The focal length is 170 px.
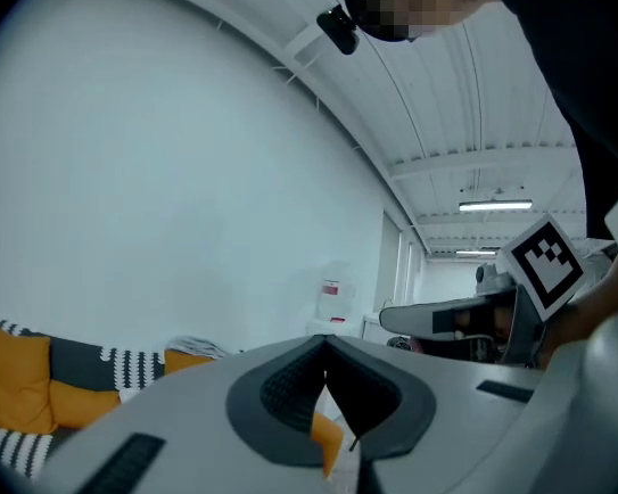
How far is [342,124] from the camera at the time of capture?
168.5cm

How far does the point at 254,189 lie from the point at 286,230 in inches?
13.19

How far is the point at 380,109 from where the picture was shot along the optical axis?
140.4 centimetres

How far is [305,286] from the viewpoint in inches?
50.13

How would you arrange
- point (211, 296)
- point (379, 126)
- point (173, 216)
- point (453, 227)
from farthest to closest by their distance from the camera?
point (453, 227) → point (379, 126) → point (211, 296) → point (173, 216)

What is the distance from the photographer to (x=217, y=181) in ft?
2.768

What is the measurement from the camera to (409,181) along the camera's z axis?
2.369m

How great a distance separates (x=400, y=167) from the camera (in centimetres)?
206.3

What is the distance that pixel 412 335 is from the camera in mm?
133

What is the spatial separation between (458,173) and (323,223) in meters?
2.192

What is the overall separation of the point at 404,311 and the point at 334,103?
1.798 metres

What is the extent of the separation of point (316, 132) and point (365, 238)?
1264 millimetres

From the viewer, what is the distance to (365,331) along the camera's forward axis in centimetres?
187.0

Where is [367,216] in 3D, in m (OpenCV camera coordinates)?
(0.706, -0.373, 2.011)

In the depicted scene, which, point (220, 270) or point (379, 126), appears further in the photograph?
point (379, 126)

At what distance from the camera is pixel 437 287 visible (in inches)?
177.39

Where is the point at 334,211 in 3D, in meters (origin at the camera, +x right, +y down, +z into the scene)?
(0.226, -0.330, 1.541)

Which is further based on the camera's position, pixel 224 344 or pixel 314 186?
pixel 314 186

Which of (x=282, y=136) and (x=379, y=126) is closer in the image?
(x=282, y=136)

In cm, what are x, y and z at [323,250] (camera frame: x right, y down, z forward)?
(12.3, 3.4, 143.3)

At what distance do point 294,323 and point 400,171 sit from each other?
2.272 metres

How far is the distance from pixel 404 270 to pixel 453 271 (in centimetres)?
236.1

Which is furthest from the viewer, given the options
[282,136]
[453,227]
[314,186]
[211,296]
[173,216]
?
[453,227]
